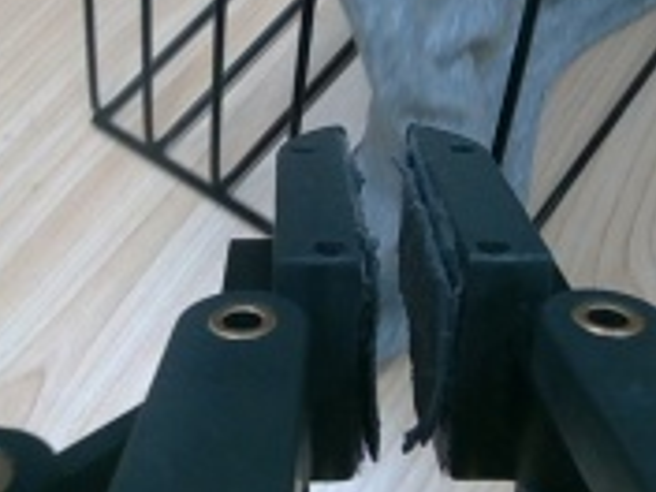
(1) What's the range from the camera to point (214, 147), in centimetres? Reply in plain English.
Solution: Point (214, 147) sits 25.9 centimetres from the camera.
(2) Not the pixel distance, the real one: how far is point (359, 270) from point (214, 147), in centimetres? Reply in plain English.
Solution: Between point (359, 270) and point (214, 147), the distance is 18.3 centimetres.
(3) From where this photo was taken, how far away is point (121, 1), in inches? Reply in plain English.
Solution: Point (121, 1) has a depth from the camera of 13.1 inches.
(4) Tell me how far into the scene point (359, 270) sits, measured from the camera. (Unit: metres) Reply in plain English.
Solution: The camera is separated from point (359, 270) by 0.083 metres.
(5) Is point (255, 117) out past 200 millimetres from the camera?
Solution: Yes.
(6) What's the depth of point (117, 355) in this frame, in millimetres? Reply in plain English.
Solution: Point (117, 355) lies at roughly 251 millimetres from the camera.
